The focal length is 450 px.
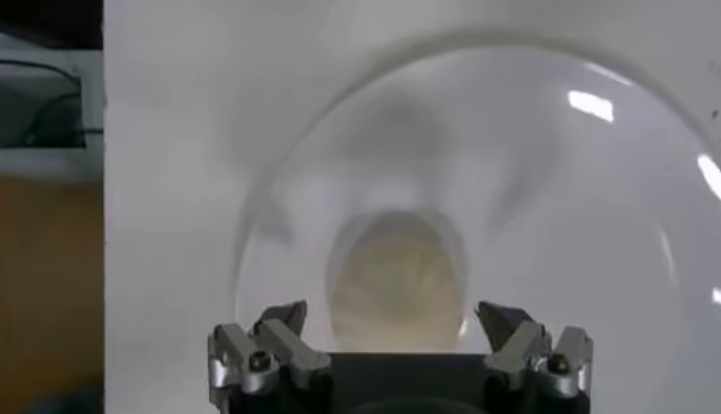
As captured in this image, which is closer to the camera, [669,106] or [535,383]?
[535,383]

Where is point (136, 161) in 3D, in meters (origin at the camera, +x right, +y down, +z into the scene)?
(-0.141, -0.029, 0.286)

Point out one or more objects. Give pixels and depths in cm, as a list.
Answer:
- baozi (398, 278): 28.4 cm

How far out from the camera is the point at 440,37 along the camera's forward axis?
28.7 cm

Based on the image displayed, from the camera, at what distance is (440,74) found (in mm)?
266

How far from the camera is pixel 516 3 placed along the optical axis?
0.287 meters

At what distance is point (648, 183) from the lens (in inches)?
11.07

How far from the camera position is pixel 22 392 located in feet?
3.372

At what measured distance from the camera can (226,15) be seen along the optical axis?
0.287 metres

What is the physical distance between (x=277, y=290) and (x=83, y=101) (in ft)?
2.341

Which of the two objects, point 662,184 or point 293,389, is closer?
point 293,389

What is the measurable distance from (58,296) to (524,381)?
1.153m

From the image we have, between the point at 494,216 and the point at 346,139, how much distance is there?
0.106 meters

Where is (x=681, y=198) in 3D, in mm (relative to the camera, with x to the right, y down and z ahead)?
(205, -5, 279)

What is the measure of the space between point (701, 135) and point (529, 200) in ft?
0.413

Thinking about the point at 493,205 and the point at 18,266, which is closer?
the point at 493,205

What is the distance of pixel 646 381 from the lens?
28.9 cm

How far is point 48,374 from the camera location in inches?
40.45
